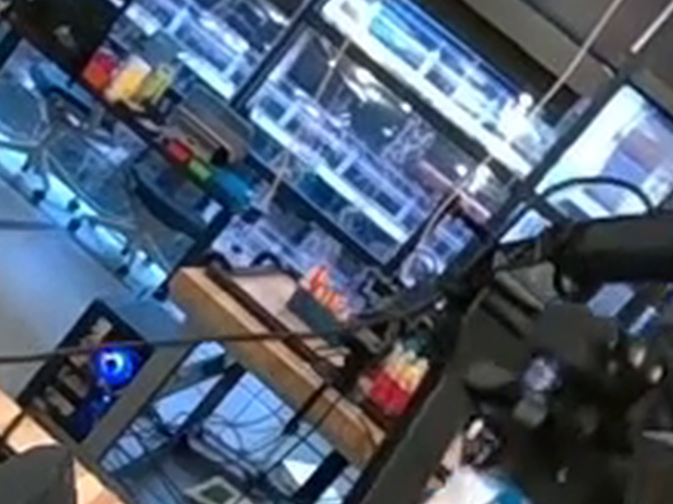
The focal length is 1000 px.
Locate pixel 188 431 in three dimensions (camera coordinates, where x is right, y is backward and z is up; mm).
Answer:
(-495, -3246, -598)

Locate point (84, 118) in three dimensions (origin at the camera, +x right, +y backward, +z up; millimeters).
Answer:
(-1184, -4611, 618)

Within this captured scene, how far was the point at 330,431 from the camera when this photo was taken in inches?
82.51

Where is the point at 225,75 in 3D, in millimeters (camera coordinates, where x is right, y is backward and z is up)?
(-514, -4555, 794)

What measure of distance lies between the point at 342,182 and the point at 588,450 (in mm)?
4034

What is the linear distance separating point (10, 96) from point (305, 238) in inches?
60.80

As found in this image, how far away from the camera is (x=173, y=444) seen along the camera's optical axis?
3.185 meters

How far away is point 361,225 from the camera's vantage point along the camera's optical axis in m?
4.537

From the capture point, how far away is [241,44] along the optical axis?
4.552m

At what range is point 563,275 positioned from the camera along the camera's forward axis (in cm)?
75.2

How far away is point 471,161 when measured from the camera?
179.04 inches

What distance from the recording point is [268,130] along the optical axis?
454.4 cm

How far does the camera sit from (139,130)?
4.574 meters

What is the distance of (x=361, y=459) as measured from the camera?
2.064m
